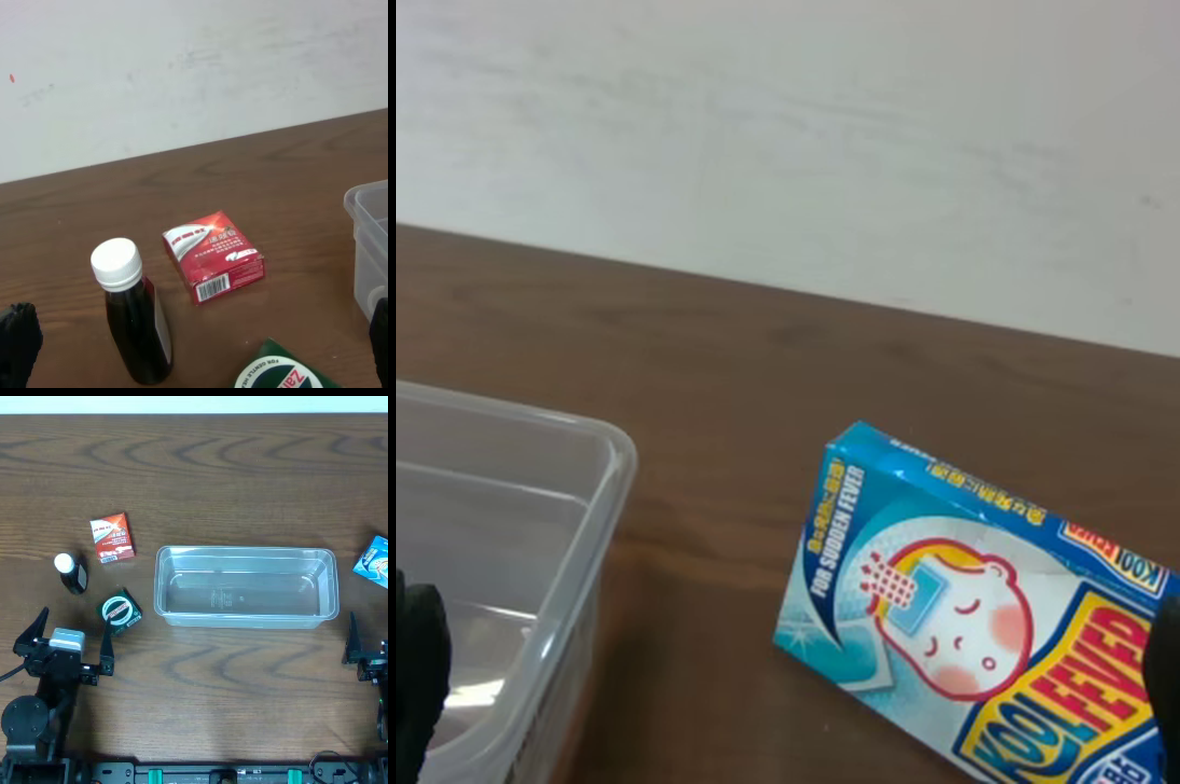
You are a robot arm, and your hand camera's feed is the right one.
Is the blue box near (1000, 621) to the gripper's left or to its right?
right
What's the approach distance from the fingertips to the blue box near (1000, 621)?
10.9 cm
